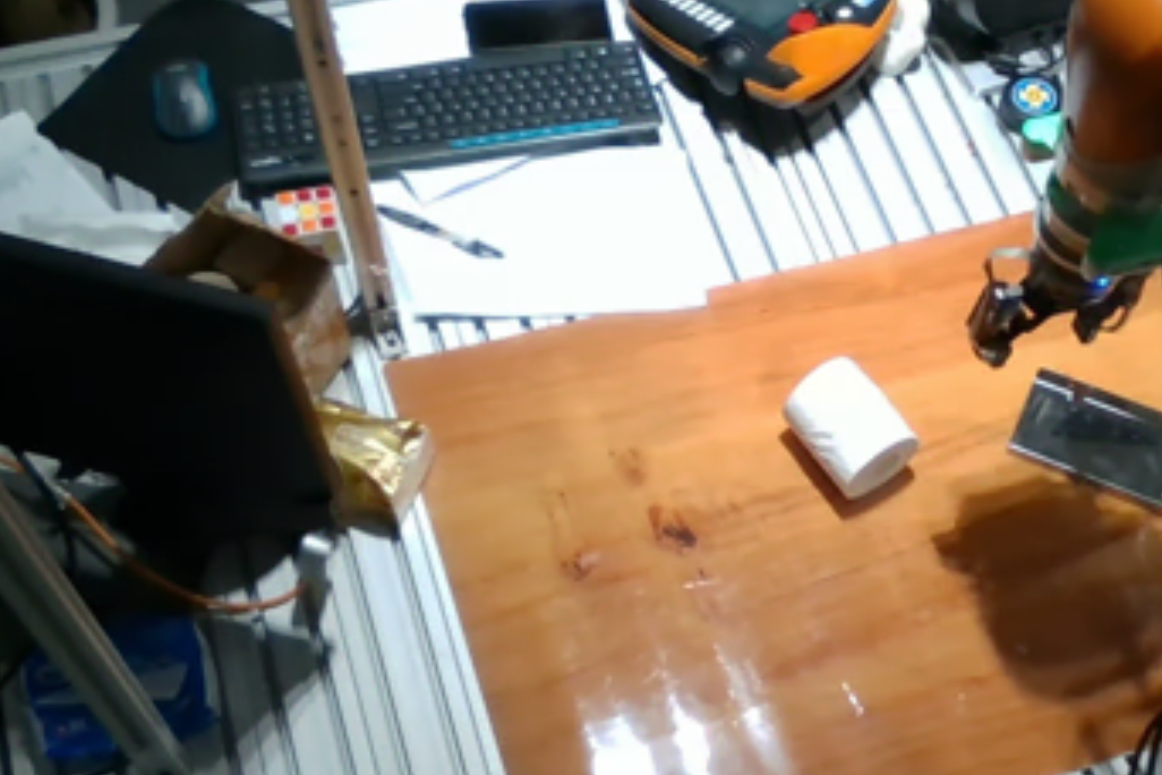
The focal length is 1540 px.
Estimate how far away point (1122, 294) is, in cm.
131.0
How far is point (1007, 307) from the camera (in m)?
1.238
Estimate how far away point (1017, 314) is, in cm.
127.4
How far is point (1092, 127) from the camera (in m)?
1.042
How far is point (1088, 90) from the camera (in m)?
1.018
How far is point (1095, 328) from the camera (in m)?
1.331
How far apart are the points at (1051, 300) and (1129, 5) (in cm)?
32.8
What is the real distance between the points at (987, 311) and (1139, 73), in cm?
31.3
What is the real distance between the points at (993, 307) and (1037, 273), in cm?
4.5
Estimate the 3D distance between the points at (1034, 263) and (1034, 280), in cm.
1.4
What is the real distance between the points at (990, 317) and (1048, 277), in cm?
6.2
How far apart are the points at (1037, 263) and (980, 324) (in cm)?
8.0
